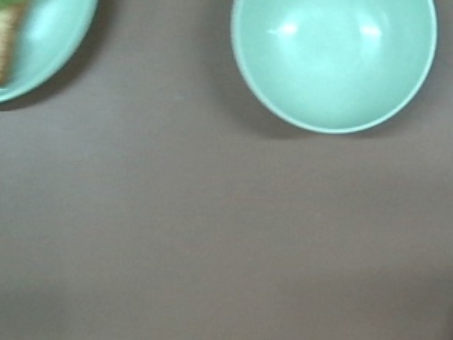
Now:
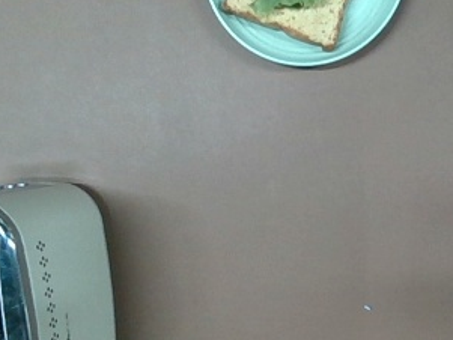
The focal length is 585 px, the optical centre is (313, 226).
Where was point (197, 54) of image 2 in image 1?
out of view
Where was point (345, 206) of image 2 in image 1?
[35, 296]
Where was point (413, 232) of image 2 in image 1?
[129, 330]
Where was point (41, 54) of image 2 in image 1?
out of view
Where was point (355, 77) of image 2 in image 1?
[42, 123]
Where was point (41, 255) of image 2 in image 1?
out of view
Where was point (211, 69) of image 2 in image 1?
out of view
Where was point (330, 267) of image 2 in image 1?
out of view
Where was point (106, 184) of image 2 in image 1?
out of view
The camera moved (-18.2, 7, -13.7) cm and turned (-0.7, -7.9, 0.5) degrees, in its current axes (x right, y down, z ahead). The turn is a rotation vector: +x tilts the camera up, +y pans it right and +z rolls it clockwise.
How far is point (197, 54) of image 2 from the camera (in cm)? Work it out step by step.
Same point in image 1: out of view, so can't triangulate
Estimated depth ≈ 59.2 cm
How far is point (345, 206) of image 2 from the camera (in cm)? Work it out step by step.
Same point in image 1: (35, 296)
Lens distortion: small
Corrected for the turn = (35, 296) rotated by (0.7, 7.9, -0.5) degrees = (129, 287)
Parallax in x = 129 - 345 = -216 px
Pixels from centre = 129 - 313 = -184 px
Depth = (focal length * move right - pixels from centre * move ahead) / parallax = (585 * (-18.2) - (-184) * (-13.7)) / (-216) = (-10647 - 2520.8) / (-216) = -13167.8 / (-216) = 61.0 cm
